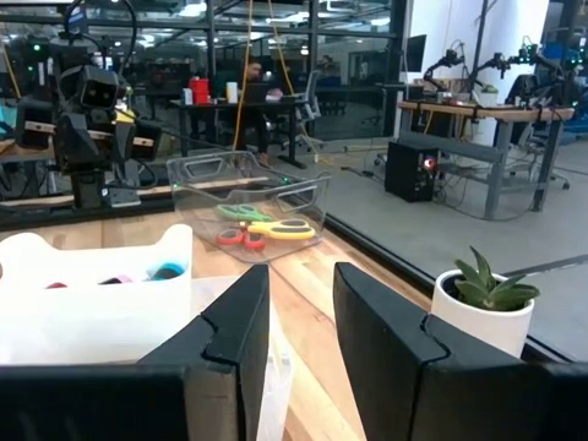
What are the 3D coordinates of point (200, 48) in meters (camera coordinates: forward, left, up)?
(4.256, 1.019, 1.866)

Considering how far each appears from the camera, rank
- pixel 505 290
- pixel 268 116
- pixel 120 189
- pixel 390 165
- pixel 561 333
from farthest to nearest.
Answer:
pixel 268 116 > pixel 390 165 > pixel 561 333 > pixel 120 189 > pixel 505 290

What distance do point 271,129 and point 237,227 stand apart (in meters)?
4.229

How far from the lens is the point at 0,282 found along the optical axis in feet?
1.257

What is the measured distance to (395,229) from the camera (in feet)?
9.602

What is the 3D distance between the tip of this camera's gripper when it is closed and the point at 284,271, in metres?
0.424

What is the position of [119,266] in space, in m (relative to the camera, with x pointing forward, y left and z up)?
(0.451, 0.202, -0.053)

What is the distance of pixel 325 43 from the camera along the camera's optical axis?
4.790 m

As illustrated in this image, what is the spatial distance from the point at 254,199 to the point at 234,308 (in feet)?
1.607

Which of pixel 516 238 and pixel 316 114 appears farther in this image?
pixel 316 114

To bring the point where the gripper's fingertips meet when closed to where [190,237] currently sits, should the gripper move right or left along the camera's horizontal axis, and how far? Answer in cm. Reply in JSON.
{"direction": "left", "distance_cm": 11.8}

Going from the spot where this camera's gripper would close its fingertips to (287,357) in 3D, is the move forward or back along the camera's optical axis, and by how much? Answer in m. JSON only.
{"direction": "forward", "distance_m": 0.255}

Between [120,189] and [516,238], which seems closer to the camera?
[120,189]

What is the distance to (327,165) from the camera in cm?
461.7

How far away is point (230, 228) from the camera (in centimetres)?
57.4

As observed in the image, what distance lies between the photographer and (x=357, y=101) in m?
5.100

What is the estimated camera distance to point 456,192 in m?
3.603

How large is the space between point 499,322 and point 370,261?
0.246m

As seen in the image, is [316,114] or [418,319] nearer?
[418,319]

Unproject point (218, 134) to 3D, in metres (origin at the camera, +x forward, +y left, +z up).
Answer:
(4.077, 0.781, 0.890)

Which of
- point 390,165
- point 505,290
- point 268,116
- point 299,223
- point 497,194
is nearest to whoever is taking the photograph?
point 505,290

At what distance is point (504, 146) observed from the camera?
9.802 ft

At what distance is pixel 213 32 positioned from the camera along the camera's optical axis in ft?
14.037

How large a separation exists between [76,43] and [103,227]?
11.24 inches

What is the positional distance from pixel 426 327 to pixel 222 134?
4.265 meters

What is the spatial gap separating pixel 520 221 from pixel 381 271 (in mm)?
3038

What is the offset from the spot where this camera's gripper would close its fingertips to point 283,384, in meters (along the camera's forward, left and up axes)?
(0.223, 0.013, -0.118)
